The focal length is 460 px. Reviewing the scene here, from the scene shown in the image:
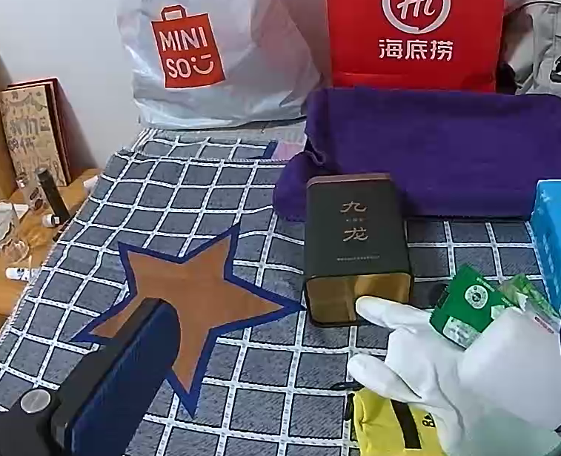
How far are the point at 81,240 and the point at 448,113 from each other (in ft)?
1.54

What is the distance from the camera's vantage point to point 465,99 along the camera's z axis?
539 millimetres

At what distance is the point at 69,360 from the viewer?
1.147ft

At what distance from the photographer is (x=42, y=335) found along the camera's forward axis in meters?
0.37

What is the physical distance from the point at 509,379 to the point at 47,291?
0.40 m

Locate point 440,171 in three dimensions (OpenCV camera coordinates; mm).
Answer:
(175, -61, 476)

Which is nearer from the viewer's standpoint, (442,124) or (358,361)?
(358,361)

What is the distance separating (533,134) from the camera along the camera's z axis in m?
0.50

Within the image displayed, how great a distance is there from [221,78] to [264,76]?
5.4cm

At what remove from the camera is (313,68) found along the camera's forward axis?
0.59m

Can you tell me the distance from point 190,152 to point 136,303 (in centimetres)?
23.1

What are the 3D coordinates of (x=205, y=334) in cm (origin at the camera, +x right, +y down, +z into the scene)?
(-6.3, 8.8, 36.6)

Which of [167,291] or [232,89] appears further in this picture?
[232,89]

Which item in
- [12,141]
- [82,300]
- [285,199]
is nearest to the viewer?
[82,300]

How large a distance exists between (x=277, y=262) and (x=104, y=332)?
0.17 meters

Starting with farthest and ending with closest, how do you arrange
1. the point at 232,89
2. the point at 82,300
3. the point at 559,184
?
1. the point at 232,89
2. the point at 82,300
3. the point at 559,184

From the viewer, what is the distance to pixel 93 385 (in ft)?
0.26

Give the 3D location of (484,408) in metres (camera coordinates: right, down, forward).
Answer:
(0.121, 0.117, 0.249)

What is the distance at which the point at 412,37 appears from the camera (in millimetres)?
520

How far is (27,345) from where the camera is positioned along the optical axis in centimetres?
36.5

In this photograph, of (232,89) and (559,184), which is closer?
(559,184)

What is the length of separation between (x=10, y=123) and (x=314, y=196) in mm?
765

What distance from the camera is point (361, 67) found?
569 millimetres
